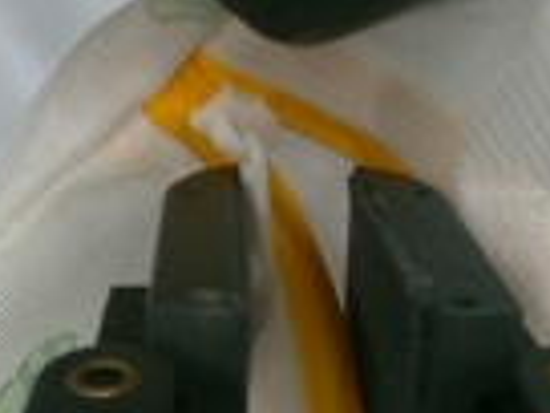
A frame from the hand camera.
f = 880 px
Let me know the depth of the spot at <54, 293>.
I'd estimate 11.1 cm.
Which is nearer in depth, the spot at <54, 184> or the spot at <325, 14>?
The spot at <325, 14> is closer.
Can you tell me which is farther away, the spot at <414, 390> or the spot at <216, 103>?
The more distant is the spot at <216, 103>.
Range to the spot at <281, 91>?
10.6 cm.
Estimate how far from the lens the spot at <463, 386> is.
I'd estimate 6.9 cm.
